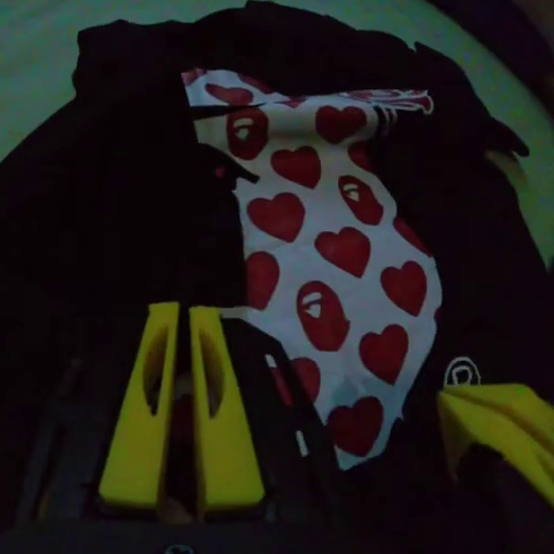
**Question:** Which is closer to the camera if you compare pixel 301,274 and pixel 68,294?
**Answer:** pixel 68,294

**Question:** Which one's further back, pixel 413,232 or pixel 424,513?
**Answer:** pixel 413,232

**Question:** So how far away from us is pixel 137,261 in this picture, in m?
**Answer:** 0.219

